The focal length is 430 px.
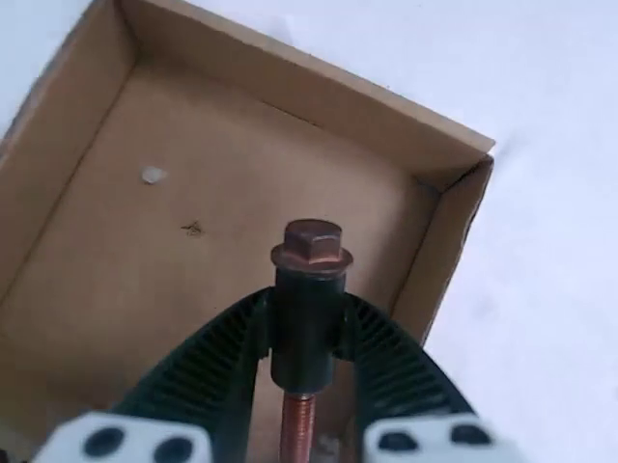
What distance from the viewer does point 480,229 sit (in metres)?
0.191

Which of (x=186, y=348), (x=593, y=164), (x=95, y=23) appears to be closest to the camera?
(x=186, y=348)

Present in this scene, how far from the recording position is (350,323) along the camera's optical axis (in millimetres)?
117

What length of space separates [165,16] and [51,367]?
14.4 cm

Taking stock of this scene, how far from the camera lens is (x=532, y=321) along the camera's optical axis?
0.188 m

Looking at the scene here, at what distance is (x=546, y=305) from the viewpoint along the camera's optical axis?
0.189 m

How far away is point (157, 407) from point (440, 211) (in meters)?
0.135

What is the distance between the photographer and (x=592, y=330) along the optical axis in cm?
18.9

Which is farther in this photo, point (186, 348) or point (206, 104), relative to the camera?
point (206, 104)

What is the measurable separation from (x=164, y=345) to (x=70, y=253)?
0.054 m

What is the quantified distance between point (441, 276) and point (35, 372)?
6.51 inches

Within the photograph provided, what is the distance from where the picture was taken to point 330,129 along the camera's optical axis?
18.6cm

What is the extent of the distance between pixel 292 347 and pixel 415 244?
0.276ft

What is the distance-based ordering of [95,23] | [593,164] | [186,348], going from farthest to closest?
[593,164], [95,23], [186,348]

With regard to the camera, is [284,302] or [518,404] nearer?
[284,302]

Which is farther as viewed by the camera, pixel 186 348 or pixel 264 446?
pixel 264 446

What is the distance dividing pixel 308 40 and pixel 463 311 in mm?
138

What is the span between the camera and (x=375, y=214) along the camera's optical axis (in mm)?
185

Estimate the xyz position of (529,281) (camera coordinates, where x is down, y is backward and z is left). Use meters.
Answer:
(0.022, -0.190, -0.091)

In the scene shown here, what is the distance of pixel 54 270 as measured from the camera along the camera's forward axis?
17.8 cm

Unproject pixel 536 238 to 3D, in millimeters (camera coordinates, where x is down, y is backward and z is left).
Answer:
(3, -192, -95)

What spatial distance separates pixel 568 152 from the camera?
0.196 metres

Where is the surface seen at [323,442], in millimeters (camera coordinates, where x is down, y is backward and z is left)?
(88, -182, -1)
